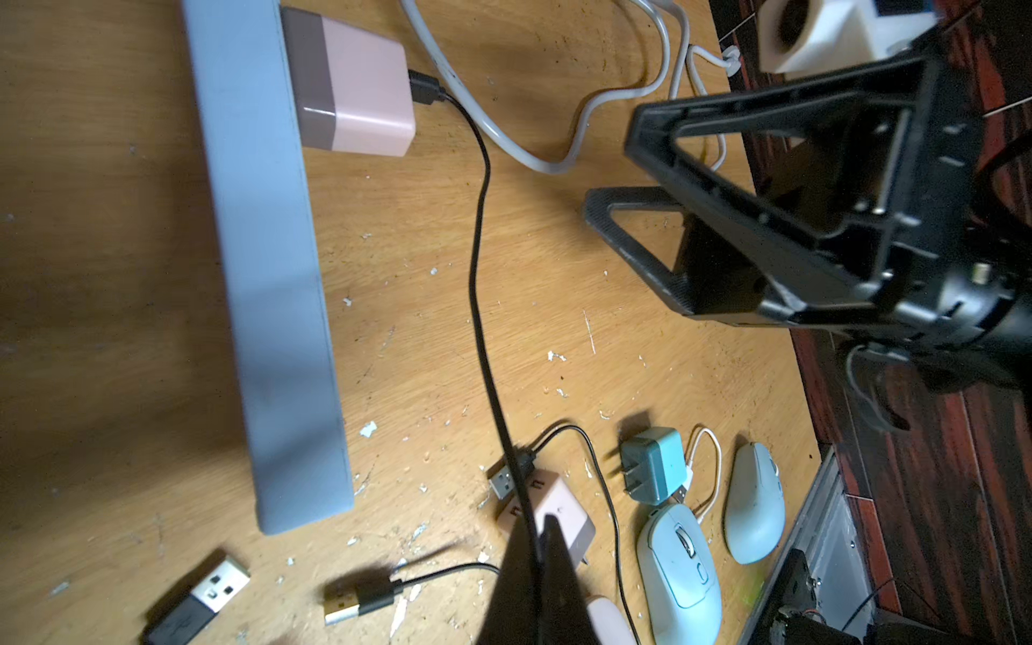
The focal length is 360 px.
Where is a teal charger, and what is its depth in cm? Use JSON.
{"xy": [653, 464], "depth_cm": 25.8}
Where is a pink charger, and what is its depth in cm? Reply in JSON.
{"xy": [357, 85], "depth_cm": 14.1}
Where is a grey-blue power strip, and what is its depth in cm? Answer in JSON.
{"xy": [263, 279], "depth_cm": 11.3}
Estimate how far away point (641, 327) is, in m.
0.309
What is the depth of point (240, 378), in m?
0.108
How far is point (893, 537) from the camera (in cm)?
53.7
